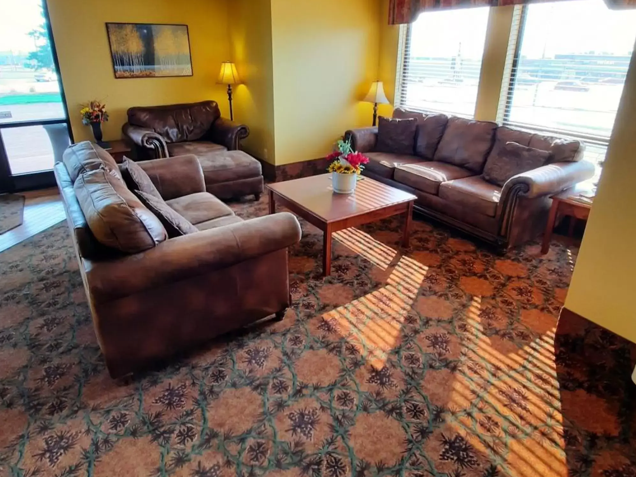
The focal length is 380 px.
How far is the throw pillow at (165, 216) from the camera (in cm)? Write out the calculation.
Edges: (133, 191), (186, 235)
Actual span ≈ 39.7 cm
Apparent span = √((186 − 133)² + (235 − 191)²) = 69 px
Depth = focal length × actual span ÷ apparent span = 380 × 39.7 ÷ 69 = 218.6 cm
